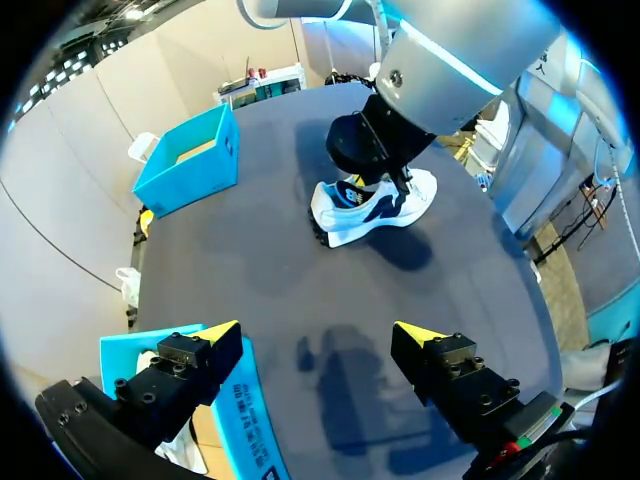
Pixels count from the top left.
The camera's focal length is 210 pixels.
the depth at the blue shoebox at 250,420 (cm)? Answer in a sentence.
I'd estimate 21.0 cm.
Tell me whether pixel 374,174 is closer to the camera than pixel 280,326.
yes
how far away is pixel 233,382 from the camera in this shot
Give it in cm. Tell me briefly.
Maybe 22.4 cm.
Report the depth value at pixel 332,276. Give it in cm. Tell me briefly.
About 37.9 cm.
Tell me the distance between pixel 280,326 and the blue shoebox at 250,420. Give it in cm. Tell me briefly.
Estimated: 17.4 cm.
